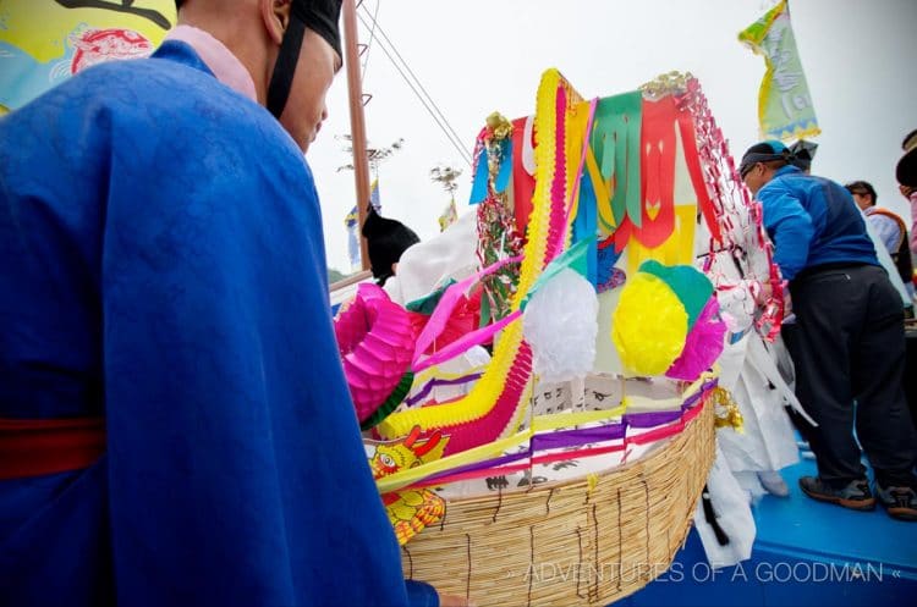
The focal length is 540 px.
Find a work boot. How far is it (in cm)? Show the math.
Pixel: (840, 495)
Opposite edges: (800, 485), (874, 500)
Span in pixels = √((874 - 800)² + (500 - 485)²) = 76 px
Actual span ≈ 27.2 cm
Depth = focal length × actual span / span in pixels = 540 × 27.2 / 76 = 193.3 cm
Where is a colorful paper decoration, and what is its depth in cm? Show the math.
Pixel: (539, 249)
Opposite edges: (462, 451), (576, 95)
Span in pixels = √((576 - 462)² + (451 - 95)²) = 374 px
Actual span ≈ 82.5 cm
Depth = focal length × actual span / span in pixels = 540 × 82.5 / 374 = 119.1 cm
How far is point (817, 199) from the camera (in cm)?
203.7
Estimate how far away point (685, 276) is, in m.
0.982
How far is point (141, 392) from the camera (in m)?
0.536
